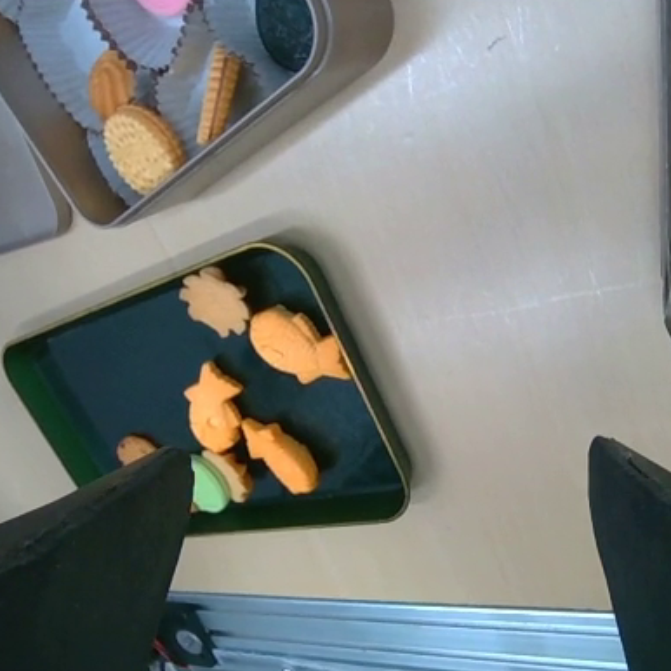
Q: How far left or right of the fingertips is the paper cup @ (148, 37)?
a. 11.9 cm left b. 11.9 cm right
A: a. 11.9 cm left
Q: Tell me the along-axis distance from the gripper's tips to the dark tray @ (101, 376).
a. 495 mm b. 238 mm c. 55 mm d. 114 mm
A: b. 238 mm
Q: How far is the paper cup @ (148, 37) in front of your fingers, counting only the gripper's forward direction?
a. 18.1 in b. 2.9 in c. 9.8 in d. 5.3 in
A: c. 9.8 in
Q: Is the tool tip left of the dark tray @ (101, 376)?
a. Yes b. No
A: b. No
